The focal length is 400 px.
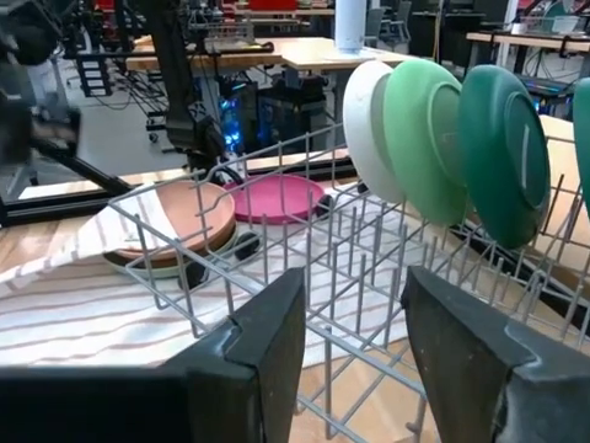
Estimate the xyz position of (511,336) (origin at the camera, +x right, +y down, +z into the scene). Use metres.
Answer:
(0.036, 0.019, 0.064)

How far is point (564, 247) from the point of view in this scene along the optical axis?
588mm

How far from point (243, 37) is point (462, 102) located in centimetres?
317.1

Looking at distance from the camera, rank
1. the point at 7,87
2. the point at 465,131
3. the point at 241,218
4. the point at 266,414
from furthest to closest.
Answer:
the point at 241,218
the point at 465,131
the point at 7,87
the point at 266,414

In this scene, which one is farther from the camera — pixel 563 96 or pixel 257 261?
pixel 563 96

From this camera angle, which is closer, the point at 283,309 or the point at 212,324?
the point at 283,309

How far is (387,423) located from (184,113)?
0.577 m

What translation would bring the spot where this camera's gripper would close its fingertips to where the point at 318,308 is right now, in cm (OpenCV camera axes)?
(1.2, 8.9, 38.6)

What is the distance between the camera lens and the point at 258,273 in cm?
56.1

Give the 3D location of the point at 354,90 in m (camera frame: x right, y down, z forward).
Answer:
(0.087, -0.190, 0.573)

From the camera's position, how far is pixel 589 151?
38.4cm

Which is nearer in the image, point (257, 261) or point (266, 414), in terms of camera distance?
point (266, 414)

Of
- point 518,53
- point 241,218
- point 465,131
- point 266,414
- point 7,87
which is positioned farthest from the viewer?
point 518,53

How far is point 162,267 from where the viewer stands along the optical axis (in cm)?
55.8

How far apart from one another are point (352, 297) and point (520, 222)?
227 millimetres

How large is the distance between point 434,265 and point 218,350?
21.70 inches

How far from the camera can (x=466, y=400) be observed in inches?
2.75

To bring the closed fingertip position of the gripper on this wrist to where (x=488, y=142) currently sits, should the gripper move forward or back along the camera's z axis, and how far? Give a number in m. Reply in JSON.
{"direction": "forward", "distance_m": 0.331}

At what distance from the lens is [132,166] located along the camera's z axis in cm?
334.8

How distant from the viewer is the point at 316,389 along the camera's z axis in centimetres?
39.5

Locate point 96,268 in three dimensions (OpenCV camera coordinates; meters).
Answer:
(-0.283, 0.068, 0.590)

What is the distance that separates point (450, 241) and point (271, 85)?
128.74 inches

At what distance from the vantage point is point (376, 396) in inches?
15.04

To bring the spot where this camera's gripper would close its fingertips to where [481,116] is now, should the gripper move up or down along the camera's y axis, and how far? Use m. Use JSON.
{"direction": "up", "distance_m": 0.141}

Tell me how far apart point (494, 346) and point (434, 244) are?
1.884 feet

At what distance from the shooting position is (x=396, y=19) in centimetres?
433.0

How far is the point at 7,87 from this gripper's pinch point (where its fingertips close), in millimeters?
405
